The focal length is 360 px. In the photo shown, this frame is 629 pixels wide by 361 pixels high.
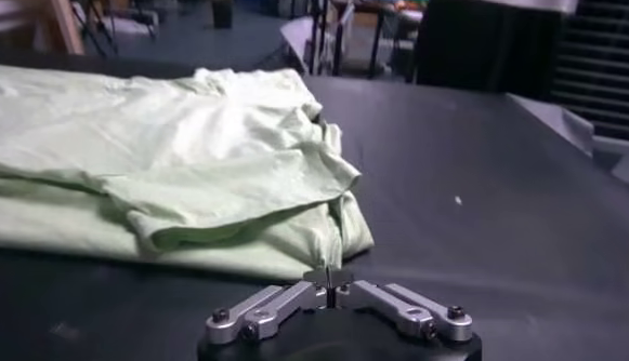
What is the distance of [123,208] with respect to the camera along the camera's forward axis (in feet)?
0.84

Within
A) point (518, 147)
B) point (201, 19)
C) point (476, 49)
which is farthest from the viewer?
point (201, 19)

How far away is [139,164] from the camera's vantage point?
1.038ft

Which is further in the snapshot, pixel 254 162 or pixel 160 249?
pixel 254 162

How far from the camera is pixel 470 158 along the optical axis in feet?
1.32

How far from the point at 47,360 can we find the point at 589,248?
0.38 metres

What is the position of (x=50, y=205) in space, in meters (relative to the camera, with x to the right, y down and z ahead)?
(-0.202, 0.019, 0.267)

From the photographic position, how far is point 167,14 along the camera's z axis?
524.7 centimetres

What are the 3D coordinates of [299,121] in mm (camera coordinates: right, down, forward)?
(-17, -65, 396)

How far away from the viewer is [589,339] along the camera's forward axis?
0.22 metres

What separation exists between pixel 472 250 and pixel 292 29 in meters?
3.19

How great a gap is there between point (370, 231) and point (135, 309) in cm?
17.3

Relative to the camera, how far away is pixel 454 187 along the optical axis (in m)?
0.35

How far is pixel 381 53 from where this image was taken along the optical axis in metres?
3.94

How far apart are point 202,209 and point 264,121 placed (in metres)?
0.17

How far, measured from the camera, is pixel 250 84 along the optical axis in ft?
1.72

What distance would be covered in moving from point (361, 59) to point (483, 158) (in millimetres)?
3580

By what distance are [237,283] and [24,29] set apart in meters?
1.25

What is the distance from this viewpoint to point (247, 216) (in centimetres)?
25.2

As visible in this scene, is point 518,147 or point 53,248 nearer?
point 53,248

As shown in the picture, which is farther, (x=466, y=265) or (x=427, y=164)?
(x=427, y=164)

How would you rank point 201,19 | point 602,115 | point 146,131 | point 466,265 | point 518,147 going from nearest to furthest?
point 466,265 → point 146,131 → point 518,147 → point 602,115 → point 201,19

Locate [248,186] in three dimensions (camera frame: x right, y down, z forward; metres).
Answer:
(-0.054, 0.005, 0.289)
